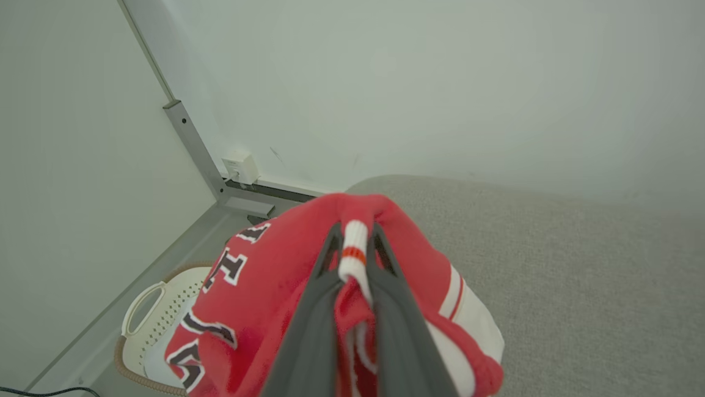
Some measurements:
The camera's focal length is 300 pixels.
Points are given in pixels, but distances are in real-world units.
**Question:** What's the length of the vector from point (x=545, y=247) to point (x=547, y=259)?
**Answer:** Approx. 15 mm.

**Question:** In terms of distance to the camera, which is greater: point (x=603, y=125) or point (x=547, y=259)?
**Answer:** Point (x=603, y=125).

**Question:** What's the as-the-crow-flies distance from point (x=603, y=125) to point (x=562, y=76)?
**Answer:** Approx. 99 mm.

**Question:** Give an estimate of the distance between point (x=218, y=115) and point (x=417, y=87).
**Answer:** Approx. 571 mm.

